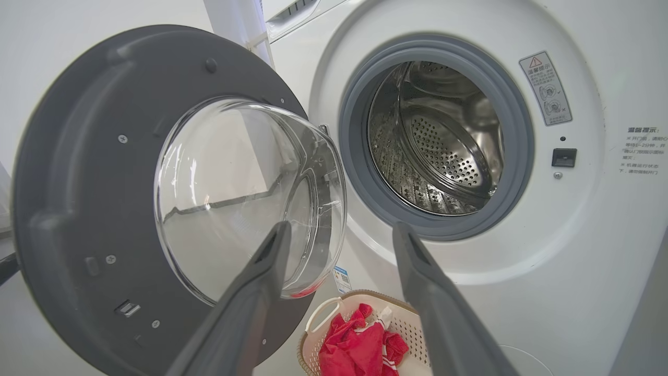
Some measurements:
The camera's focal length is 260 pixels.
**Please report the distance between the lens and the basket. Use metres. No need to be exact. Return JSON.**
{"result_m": 0.50}

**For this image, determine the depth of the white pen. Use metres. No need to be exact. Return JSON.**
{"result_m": null}

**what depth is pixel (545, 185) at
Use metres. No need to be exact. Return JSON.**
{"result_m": 0.30}

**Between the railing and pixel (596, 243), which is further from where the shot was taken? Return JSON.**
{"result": null}

